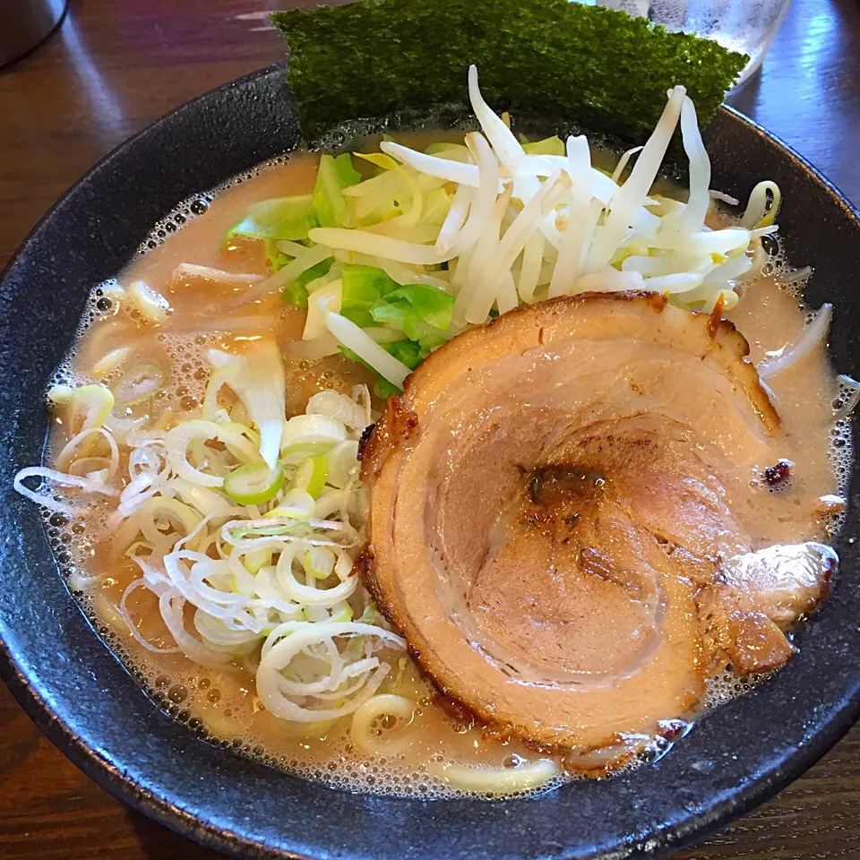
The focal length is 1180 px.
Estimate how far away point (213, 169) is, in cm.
31.9
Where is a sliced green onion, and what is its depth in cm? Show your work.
Pixel: (254, 483)
Edge pixels: (224, 489), (283, 477)
Span in pixels = √((283 - 224)² + (489 - 477)²) = 60 px
Actual span ≈ 1.3 cm
Distance from the camera = focal length · actual span / span in pixels = 1180 · 1.3 / 60 = 25.6 cm
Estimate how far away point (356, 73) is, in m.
0.314
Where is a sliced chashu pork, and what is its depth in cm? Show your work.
Pixel: (581, 516)
Edge pixels: (571, 745), (596, 294)
Span in pixels = √((596 - 571)² + (745 - 294)²) = 452 px
Actual span ≈ 10.1 cm
Distance from the camera = focal length · actual span / span in pixels = 1180 · 10.1 / 452 = 26.4 cm
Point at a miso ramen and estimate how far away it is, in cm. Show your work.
Pixel: (486, 523)
Edge pixels: (16, 485), (856, 398)
Span in pixels = √((856 - 16)² + (485 - 398)²) = 844 px
Actual span ≈ 19.2 cm
Distance from the camera = focal length · actual span / span in pixels = 1180 · 19.2 / 844 = 26.8 cm
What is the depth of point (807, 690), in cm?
24.0
